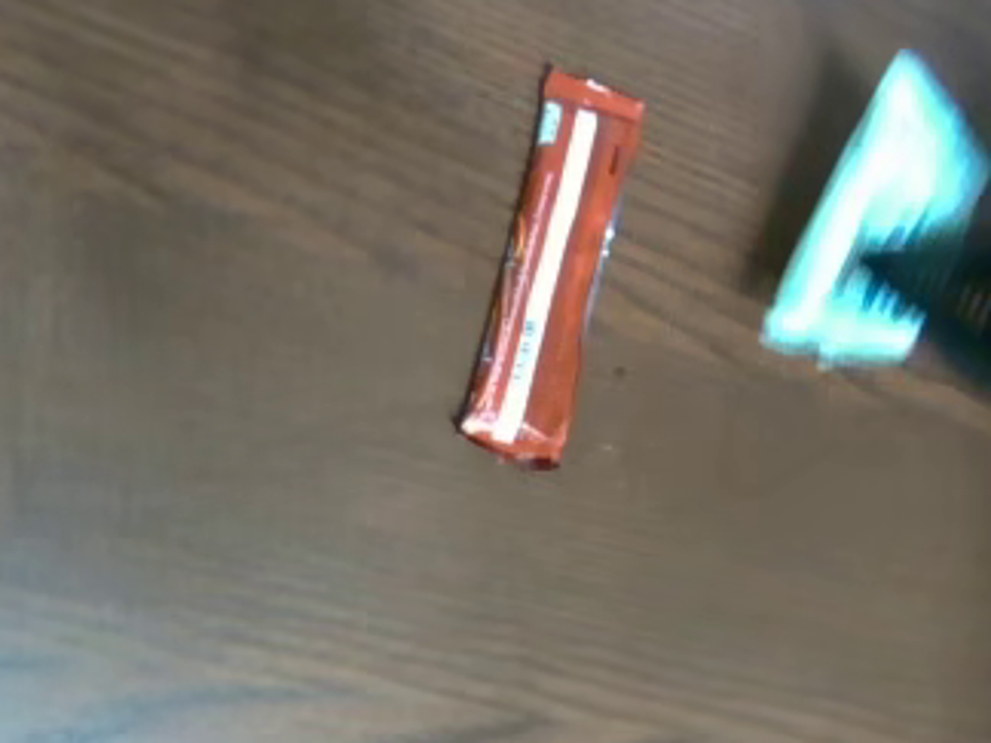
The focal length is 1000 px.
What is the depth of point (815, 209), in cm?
49.7
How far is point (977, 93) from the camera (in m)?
0.532
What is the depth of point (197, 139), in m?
0.401
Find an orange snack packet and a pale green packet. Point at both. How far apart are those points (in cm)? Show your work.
Orange snack packet: at (512, 414), depth ≈ 44.1 cm
Pale green packet: at (913, 169), depth ≈ 43.7 cm
Difference across the image ≈ 20.8 cm
Depth difference = 44.1 − 43.7 = 0.4 cm
Straight-line distance = √(difference across the image² + depth difference²) = √(20.8² + 0.4²) = 20.8 cm
